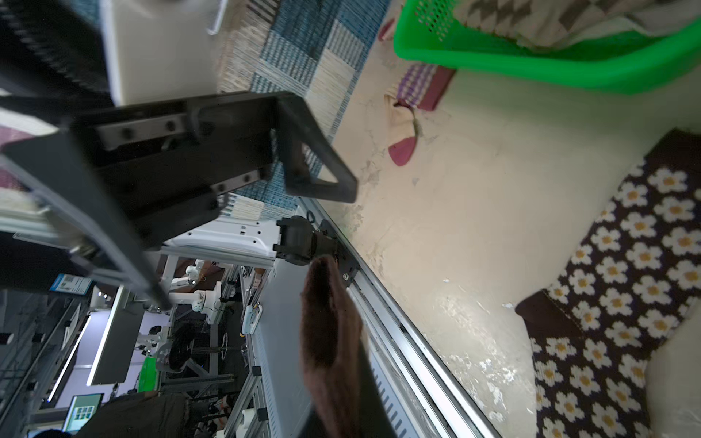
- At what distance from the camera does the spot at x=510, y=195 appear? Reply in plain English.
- In this image, the depth of the spot at x=510, y=195 is roughly 0.307 m.
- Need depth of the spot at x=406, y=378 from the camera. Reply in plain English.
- The camera is separated from the spot at x=406, y=378 by 0.366 m.
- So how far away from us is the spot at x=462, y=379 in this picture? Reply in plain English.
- The camera's distance to the spot at x=462, y=379 comes out to 0.304 m.
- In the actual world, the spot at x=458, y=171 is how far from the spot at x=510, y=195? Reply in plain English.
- A straight line from the spot at x=458, y=171 to the spot at x=510, y=195 would be 0.084 m long.
